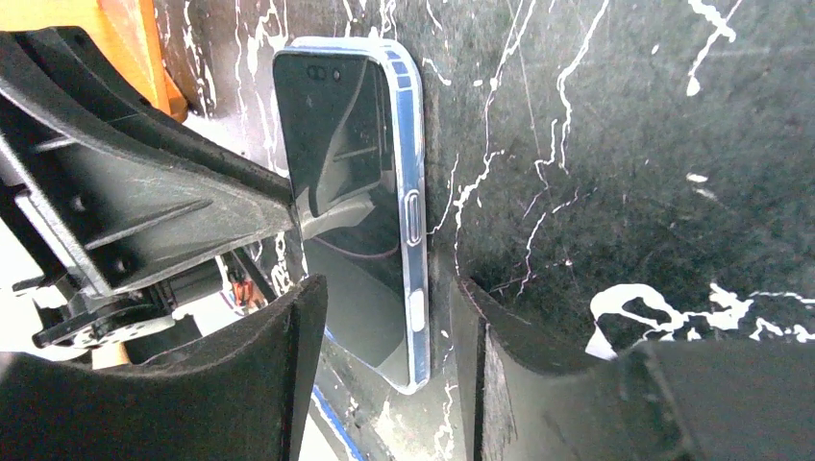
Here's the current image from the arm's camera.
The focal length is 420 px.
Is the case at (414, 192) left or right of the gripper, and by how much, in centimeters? 1.0 cm to the right.
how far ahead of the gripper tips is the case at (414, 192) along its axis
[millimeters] 20 mm.
